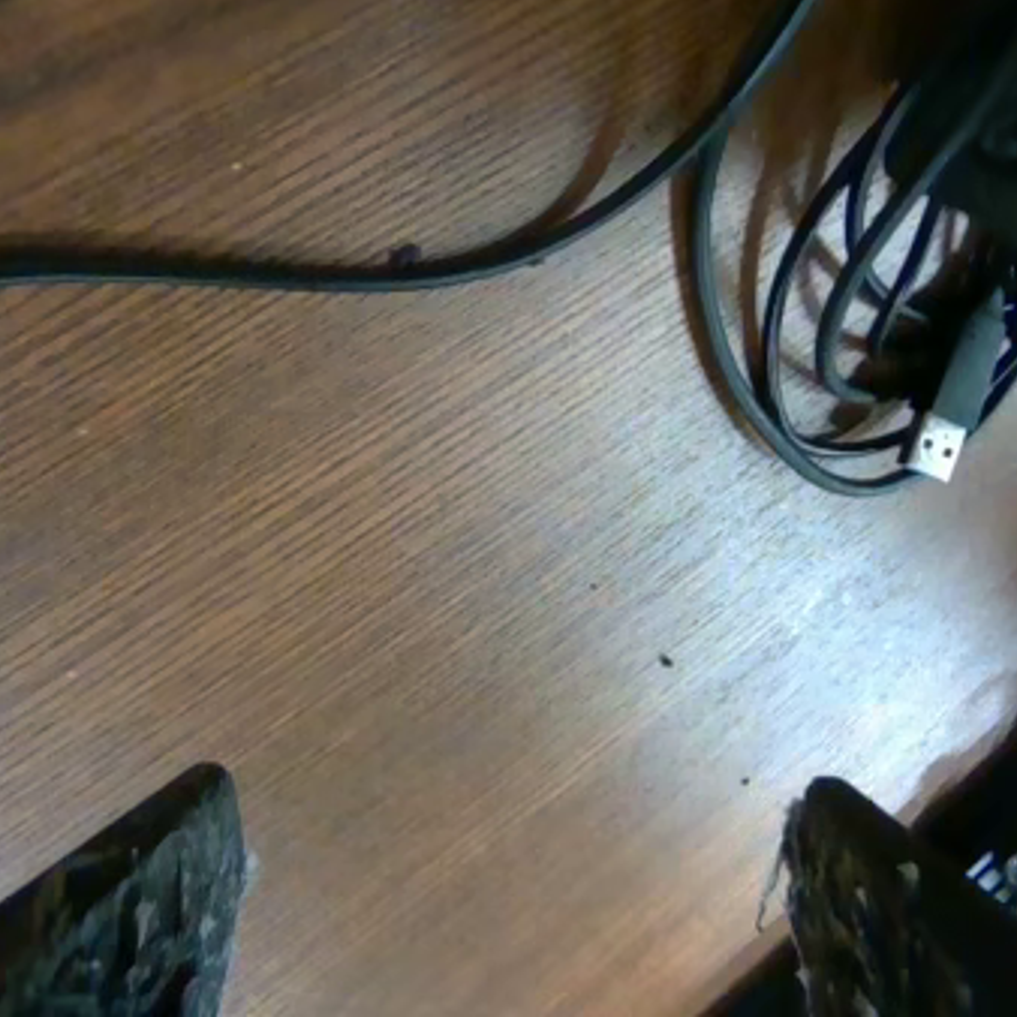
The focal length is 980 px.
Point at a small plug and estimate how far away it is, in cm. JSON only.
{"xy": [946, 419], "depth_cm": 22.1}
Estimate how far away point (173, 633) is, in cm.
15.9
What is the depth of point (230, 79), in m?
0.128
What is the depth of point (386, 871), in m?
0.210
